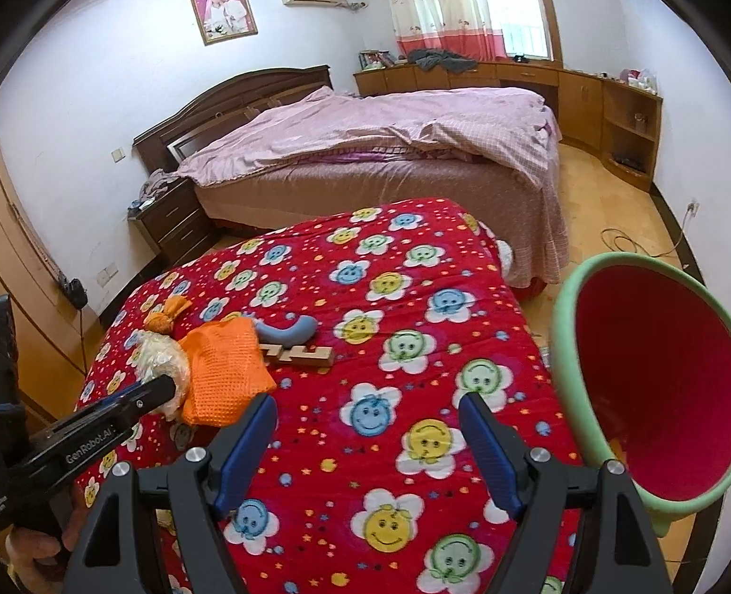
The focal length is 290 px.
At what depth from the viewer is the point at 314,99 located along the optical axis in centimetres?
220.7

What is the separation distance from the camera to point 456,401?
166 mm

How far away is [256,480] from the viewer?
15.3 centimetres

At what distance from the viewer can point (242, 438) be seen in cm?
8.0

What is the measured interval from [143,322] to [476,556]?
0.456 m

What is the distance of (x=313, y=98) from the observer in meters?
2.206

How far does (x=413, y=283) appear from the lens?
0.252 metres

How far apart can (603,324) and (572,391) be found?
0.523 ft

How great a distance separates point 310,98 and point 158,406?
9.303 ft

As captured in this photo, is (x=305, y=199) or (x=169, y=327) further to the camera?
(x=305, y=199)

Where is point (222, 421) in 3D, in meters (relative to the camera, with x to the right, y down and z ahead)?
(-0.090, 0.077, 0.155)

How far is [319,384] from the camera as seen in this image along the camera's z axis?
0.200m

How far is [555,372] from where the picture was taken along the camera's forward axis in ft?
0.509

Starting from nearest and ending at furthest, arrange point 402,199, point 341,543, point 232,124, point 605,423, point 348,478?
point 341,543 → point 348,478 → point 605,423 → point 402,199 → point 232,124

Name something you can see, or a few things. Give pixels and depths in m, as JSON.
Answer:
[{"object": "wooden block", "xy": [299, 356], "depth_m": 0.210}]

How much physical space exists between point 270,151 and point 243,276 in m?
1.149

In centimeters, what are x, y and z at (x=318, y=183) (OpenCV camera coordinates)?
(-16.9, -41.3, 99.1)

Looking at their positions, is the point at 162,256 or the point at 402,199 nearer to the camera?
the point at 402,199
